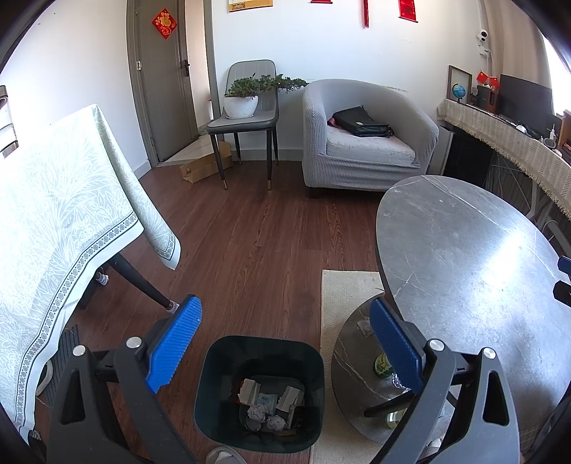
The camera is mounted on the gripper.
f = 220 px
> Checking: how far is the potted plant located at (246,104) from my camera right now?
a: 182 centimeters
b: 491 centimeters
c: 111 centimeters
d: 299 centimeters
c: 111 centimeters
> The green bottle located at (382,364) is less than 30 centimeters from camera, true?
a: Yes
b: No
b: No
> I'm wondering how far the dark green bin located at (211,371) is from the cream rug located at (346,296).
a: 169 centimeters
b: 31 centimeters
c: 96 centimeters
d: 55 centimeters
d: 55 centimeters
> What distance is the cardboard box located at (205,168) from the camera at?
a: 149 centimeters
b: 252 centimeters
a: 149 centimeters
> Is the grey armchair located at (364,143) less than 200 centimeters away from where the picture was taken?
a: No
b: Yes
b: Yes
